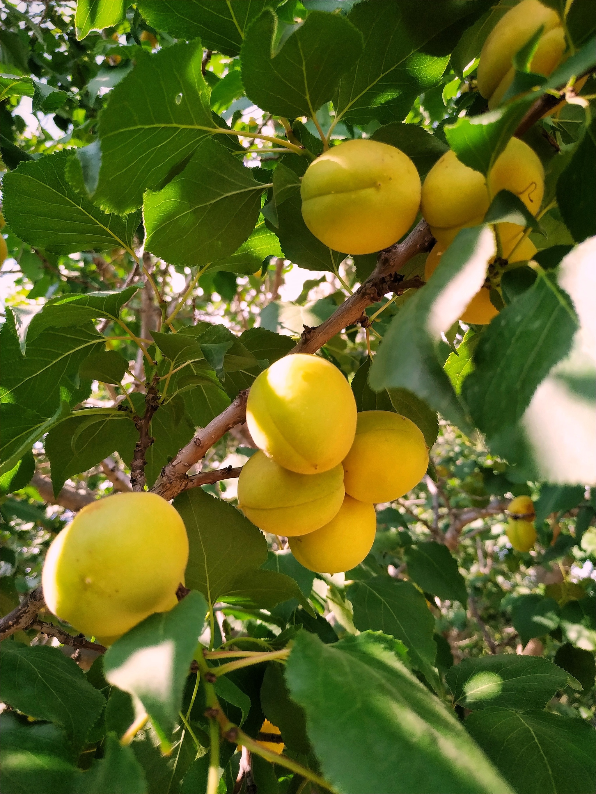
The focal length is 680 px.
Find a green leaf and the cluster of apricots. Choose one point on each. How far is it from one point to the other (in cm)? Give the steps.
Green leaf: pixel (429, 323), depth ≈ 20.4 cm
Cluster of apricots: pixel (323, 463), depth ≈ 25.9 cm
Offset in the image plane ≈ 5.6 cm
Depth offset = 25.9 − 20.4 = 5.5 cm
Distance = √(offset in the image plane² + depth offset²) = √(5.6² + 5.5²) = 7.8 cm
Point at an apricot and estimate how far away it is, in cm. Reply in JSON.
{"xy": [116, 564], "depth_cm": 22.0}
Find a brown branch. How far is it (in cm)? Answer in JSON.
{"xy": [144, 436], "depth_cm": 31.9}
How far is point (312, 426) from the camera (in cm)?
24.7
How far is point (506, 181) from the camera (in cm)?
24.2
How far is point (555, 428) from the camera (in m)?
0.203
